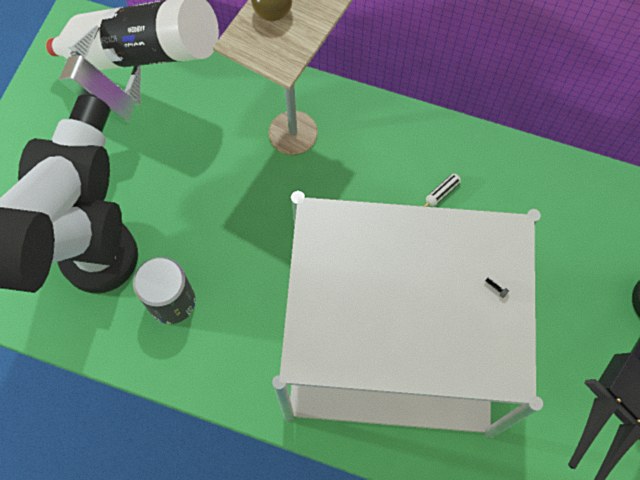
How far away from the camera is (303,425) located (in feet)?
3.85

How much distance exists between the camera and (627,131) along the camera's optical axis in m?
1.54

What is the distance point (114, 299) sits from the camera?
1.24 meters

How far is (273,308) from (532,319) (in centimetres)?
43.6

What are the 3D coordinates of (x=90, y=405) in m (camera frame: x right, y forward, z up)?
(-0.550, 1.916, -0.396)

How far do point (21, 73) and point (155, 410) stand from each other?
88.1 centimetres

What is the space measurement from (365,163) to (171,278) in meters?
0.39

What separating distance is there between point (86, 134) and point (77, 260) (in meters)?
0.18

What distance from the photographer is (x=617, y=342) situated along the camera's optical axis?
1215 mm

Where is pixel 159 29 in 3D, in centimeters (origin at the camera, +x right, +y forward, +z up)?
(-22.6, 112.5, 29.6)

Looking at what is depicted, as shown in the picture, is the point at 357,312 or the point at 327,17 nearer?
the point at 357,312

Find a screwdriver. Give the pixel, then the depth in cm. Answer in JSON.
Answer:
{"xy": [442, 190], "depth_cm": 128.2}

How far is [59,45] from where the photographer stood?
1262 millimetres

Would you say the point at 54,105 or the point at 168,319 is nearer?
the point at 168,319

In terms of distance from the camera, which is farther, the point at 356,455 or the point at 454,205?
the point at 454,205

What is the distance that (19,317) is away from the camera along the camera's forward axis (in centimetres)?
123.3

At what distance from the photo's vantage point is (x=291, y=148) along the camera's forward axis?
1323mm

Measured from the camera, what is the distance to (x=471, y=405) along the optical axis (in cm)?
117.1
